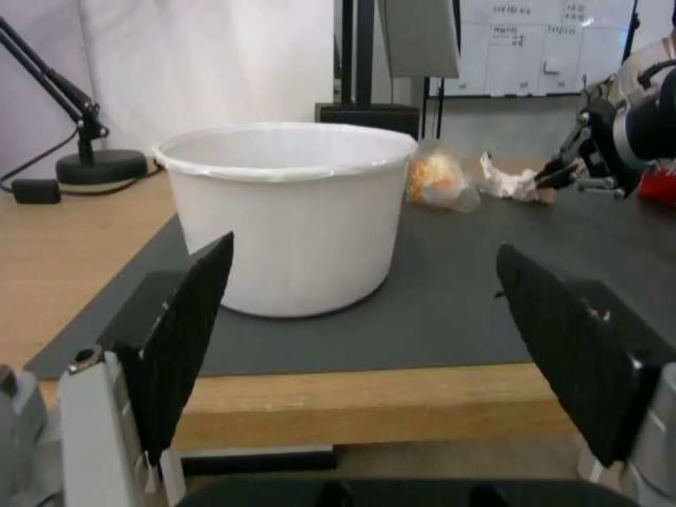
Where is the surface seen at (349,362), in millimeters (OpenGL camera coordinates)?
(8, -53, -229)

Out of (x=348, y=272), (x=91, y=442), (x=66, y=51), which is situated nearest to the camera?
(x=91, y=442)

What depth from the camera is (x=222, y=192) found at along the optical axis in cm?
21.7

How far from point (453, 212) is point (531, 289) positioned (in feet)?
1.23

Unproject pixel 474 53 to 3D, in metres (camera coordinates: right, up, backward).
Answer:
(1.106, 1.220, -2.743)

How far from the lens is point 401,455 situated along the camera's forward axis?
1.19 meters

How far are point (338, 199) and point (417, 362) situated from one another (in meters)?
0.10

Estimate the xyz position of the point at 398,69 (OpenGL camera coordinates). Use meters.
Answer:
(0.358, 0.819, -2.002)

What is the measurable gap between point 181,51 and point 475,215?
67.0 centimetres

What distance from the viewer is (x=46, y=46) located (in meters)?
0.69

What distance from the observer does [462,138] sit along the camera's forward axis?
3.11 m

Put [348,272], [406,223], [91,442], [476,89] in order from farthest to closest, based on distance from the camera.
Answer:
1. [476,89]
2. [406,223]
3. [348,272]
4. [91,442]

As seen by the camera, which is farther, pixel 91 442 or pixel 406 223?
pixel 406 223

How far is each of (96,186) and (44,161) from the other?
0.29m

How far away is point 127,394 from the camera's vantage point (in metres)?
0.08

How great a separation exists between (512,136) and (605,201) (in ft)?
9.77

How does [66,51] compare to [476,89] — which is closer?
[66,51]

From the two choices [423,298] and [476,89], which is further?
[476,89]

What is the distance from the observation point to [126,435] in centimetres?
6.9

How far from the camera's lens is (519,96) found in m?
2.87

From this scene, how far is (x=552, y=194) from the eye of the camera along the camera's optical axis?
0.50 meters

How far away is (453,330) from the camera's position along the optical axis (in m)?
0.26

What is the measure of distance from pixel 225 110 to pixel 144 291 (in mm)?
763
